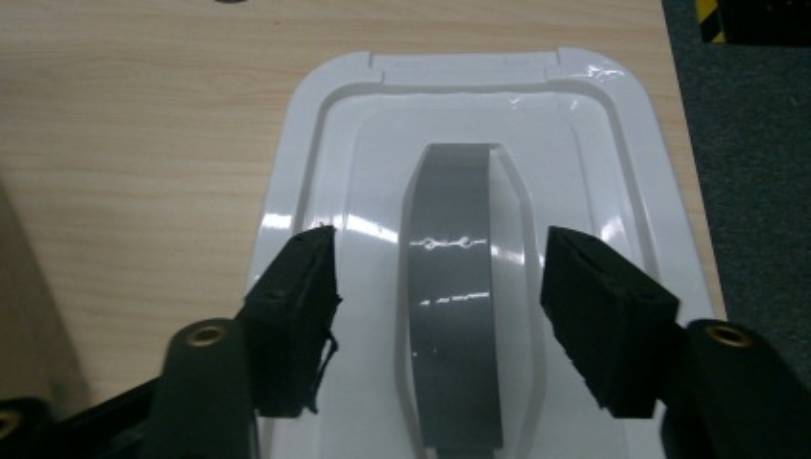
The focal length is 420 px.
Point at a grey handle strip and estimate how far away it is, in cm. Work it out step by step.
Position in the image: (456, 287)
Edges: (408, 300), (490, 296)
Apparent span = sqrt((490 - 408)^2 + (300 - 296)^2) = 82 px
Physical span: about 2.3 cm
Distance = focal length * physical span / apparent span = 420 * 2.3 / 82 = 11.8 cm
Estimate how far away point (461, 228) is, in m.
0.127
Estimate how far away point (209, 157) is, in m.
0.204
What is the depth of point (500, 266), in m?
0.165
